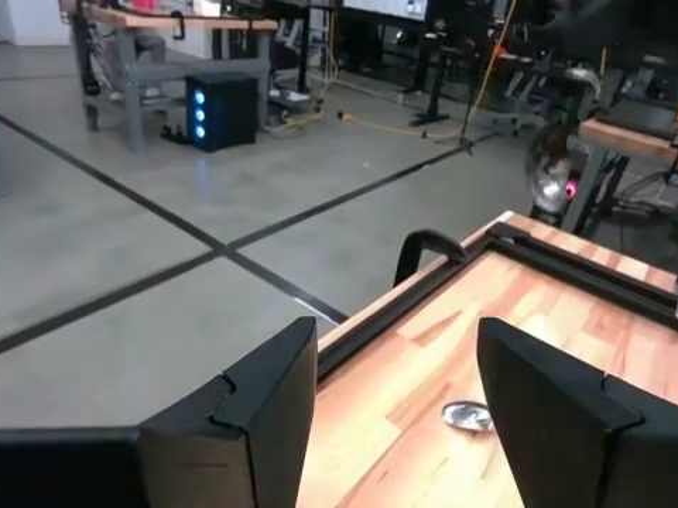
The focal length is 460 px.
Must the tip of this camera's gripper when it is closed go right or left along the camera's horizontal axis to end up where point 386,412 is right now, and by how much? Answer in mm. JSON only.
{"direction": "right", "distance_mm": 32}

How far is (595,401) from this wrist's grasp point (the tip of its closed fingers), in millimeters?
50

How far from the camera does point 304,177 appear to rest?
10.258ft

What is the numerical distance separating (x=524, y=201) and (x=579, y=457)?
3437 mm

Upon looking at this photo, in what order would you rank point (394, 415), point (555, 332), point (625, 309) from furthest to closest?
point (625, 309)
point (555, 332)
point (394, 415)

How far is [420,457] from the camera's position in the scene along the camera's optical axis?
40.3cm

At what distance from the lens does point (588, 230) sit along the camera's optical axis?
7.958ft

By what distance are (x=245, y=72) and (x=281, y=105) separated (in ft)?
2.413

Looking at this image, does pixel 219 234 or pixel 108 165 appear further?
pixel 108 165

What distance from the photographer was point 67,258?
203.1 centimetres

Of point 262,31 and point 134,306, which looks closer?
point 134,306

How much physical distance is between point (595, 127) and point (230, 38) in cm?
273.1

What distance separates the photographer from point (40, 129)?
3.314m

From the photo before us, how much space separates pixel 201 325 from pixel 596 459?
5.938 feet

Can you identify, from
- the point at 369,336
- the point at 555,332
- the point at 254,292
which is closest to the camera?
the point at 369,336

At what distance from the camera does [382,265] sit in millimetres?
2270

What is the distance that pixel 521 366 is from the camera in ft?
0.264

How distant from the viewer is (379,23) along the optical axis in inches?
191.05

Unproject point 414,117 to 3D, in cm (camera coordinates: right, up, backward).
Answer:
(79.3, 142.2, -476.5)

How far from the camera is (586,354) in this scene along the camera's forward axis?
549 millimetres

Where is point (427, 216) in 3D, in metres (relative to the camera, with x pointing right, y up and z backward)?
(0.548, 0.230, -2.818)

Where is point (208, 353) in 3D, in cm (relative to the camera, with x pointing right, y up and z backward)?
(-46.4, -35.5, -164.3)

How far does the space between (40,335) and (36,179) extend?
140.9 cm

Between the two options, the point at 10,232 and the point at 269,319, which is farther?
the point at 10,232

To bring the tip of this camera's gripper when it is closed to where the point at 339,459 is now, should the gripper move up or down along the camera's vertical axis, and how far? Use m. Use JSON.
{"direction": "down", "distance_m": 0.158}

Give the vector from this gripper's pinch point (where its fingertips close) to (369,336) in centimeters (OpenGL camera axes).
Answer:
(2.1, -7.4, -41.4)

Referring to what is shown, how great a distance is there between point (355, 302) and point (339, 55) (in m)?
4.464
